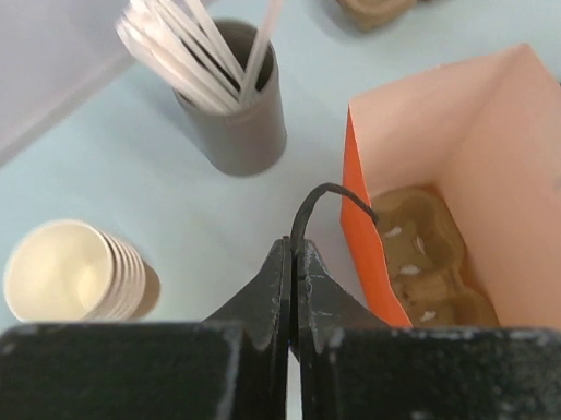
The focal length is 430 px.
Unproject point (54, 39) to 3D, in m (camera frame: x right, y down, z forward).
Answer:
(-0.272, -0.205, 0.516)

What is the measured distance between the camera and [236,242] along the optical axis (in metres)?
0.505

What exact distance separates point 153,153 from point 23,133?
0.603 ft

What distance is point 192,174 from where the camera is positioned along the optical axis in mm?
535

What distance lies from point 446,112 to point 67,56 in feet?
1.570

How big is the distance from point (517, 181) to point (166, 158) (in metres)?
0.402

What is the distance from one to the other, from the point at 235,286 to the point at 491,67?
344 millimetres

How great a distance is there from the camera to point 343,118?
0.544 m

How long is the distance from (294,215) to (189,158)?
0.500ft

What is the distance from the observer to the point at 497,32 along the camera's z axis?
1.867ft

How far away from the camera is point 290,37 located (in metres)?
0.587

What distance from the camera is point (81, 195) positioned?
1.761 ft

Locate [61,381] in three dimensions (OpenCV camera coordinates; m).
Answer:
(-0.017, 0.013, 0.033)

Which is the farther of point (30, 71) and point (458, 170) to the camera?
point (30, 71)

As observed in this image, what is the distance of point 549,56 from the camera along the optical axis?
1.816 ft

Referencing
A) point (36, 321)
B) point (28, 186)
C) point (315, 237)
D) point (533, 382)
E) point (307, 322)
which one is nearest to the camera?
point (533, 382)

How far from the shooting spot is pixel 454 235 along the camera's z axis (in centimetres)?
42.1

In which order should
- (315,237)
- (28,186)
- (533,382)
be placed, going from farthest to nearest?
(28,186) > (315,237) > (533,382)

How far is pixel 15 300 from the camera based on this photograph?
351 millimetres

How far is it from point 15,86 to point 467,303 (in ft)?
1.877

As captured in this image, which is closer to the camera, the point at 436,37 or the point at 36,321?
the point at 36,321

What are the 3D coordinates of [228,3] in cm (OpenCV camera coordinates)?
(-7.5, -30.0, 61.3)

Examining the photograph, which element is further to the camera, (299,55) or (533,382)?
(299,55)
